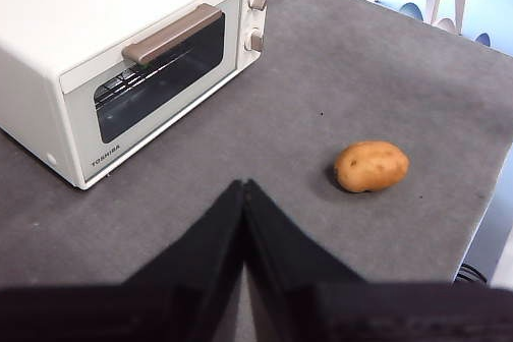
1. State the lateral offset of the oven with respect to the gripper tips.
left by 13.4 cm
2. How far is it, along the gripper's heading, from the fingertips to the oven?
35.8 cm
